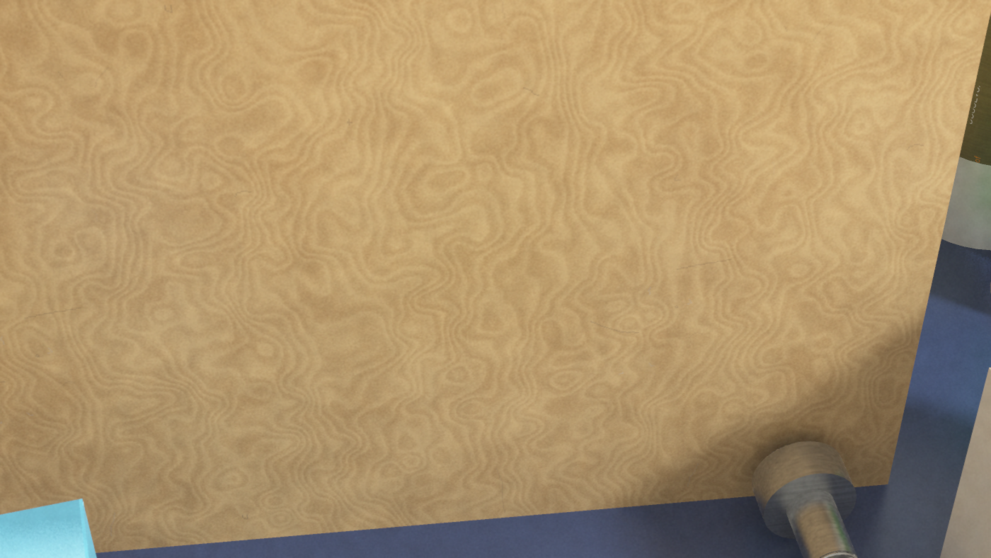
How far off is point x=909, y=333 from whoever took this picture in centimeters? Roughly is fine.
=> 51 cm.
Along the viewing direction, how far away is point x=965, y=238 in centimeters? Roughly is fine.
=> 65 cm.
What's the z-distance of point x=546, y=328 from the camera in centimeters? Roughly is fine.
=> 49 cm.
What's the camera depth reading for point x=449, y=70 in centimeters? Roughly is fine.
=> 43 cm.
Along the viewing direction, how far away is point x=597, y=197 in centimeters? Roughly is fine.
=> 46 cm.
